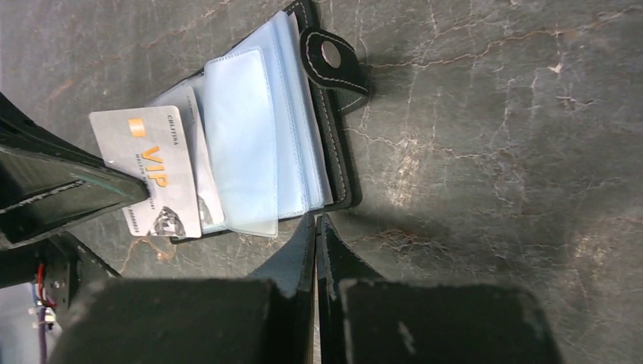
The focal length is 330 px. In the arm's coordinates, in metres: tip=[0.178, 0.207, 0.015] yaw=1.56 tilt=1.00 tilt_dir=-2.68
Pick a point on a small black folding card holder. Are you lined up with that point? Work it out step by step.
Small black folding card holder: at (338, 81)
Spot straight below the gripper: (330, 216)
Gap right in the image ≈ 0.023 m
Gap up in the image ≈ 0.055 m
Image right, in the arm's axes = (cos(yaw), sin(yaw)) = (cos(1.56), sin(1.56)) = (0.011, 1.000)
Image up, in the arm's axes = (-sin(yaw), cos(yaw)) = (-1.000, 0.011)
Move = gap right × image right + gap up × image up = 0.023 × (0.011, 1.000) + 0.055 × (-1.000, 0.011) = (-0.055, 0.024) m
Goal = tip + move = (0.178, 0.207) + (-0.055, 0.024) = (0.123, 0.231) m
Distance to move = √((-0.055)² + 0.024²) = 0.060 m
Lined up (within 0.02 m)? 0.060 ≥ 0.02, so no
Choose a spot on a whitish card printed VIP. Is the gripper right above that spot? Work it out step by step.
Whitish card printed VIP: at (139, 134)
Spot straight below the gripper: (330, 216)
Gap right in the image ≈ -0.114 m
Gap up in the image ≈ 0.044 m
Image right, in the arm's axes = (cos(yaw), sin(yaw)) = (cos(1.56), sin(1.56)) = (0.011, 1.000)
Image up, in the arm's axes = (-sin(yaw), cos(yaw)) = (-1.000, 0.011)
Move = gap right × image right + gap up × image up = -0.114 × (0.011, 1.000) + 0.044 × (-1.000, 0.011) = (-0.045, -0.114) m
Goal = tip + move = (0.178, 0.207) + (-0.045, -0.114) = (0.133, 0.093) m
Distance to move = √((-0.045)² + (-0.114)²) = 0.123 m
Lined up (within 0.02 m)? 0.123 ≥ 0.02, so no
